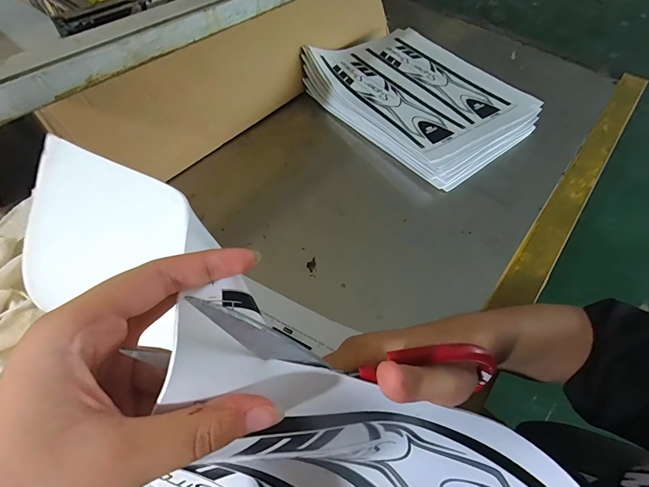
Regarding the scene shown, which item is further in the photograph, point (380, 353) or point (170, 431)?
point (380, 353)

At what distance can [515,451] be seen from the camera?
232 mm

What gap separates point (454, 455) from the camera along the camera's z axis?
0.235 metres

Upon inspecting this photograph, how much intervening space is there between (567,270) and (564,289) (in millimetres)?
101

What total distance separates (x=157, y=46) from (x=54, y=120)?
6.04 inches

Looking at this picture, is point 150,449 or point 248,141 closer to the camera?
point 150,449

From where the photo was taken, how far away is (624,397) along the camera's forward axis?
0.276m

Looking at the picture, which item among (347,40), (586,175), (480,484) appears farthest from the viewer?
(347,40)

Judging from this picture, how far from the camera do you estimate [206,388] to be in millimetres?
128

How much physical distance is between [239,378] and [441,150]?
434mm

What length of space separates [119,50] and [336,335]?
33.0 centimetres

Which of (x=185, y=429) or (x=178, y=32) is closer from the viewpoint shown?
(x=185, y=429)

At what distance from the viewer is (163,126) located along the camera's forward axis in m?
0.443

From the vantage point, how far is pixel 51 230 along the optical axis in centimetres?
26.2

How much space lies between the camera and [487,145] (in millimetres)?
503

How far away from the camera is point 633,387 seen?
0.883ft

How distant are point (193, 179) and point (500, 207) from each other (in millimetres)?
422

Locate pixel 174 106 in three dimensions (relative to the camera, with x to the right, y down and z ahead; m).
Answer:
(-0.201, -0.183, 0.451)

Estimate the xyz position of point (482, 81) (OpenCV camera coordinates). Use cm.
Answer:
(26.4, -27.1, 56.4)

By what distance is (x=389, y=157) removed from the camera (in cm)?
52.2

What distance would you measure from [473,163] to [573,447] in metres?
0.410

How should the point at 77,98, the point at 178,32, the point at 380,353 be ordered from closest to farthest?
the point at 380,353
the point at 178,32
the point at 77,98

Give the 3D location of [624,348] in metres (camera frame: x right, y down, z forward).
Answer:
(0.239, 0.084, 0.269)
